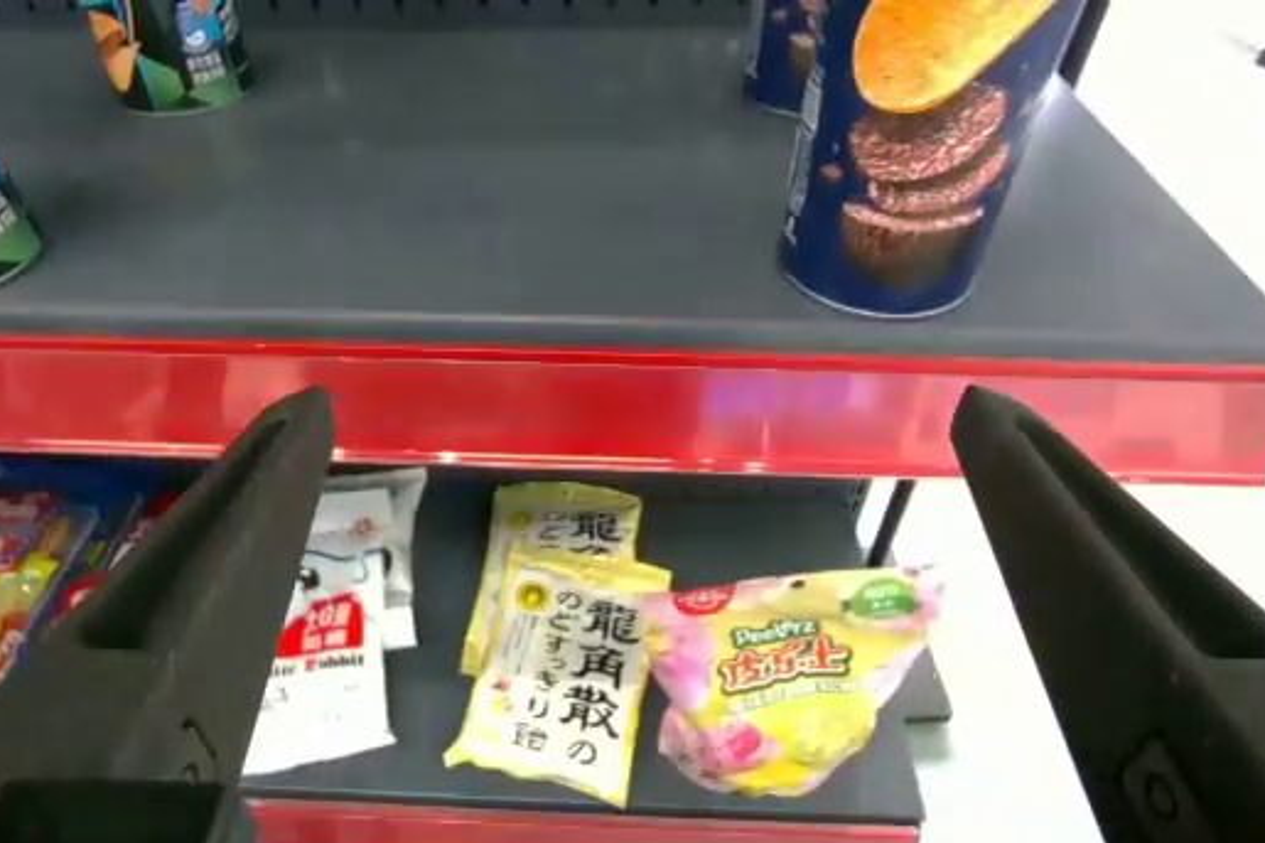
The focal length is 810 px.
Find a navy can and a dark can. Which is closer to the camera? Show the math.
Navy can: at (932, 74), depth ≈ 20.9 cm
Dark can: at (173, 52), depth ≈ 36.8 cm
Depths: 20.9 < 36.8
Closer to the camera: navy can
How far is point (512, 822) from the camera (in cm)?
57.4
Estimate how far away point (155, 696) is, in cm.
7.4
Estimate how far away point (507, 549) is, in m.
0.693
